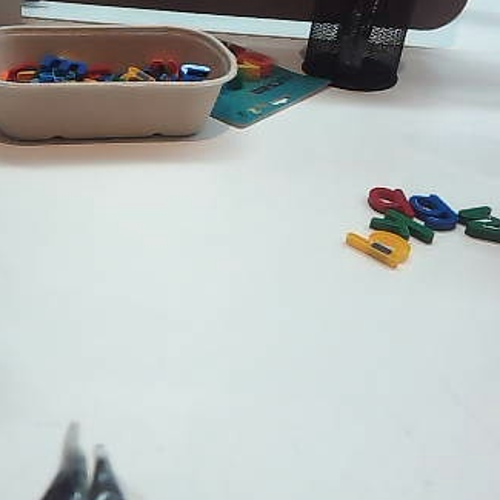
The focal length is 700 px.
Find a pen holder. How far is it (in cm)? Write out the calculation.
Location: (363, 8)
Edge pixels: (314, 12), (407, 27)
Apparent size = √((407 - 314)² + (27 - 12)²) = 94 px
Real size ≈ 7.6 cm
Distance from the camera = focal length · real size / apparent size = 700 · 7.6 / 94 = 56.6 cm
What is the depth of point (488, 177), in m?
0.47
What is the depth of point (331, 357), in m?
0.32
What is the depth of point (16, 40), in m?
0.52
